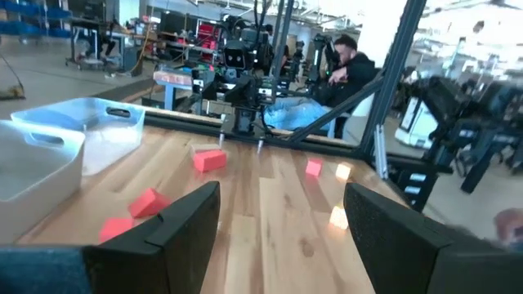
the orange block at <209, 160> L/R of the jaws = Left
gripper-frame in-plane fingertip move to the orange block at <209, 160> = 0.121 meters to the left / 0.150 meters down
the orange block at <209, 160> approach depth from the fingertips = 0.403 meters
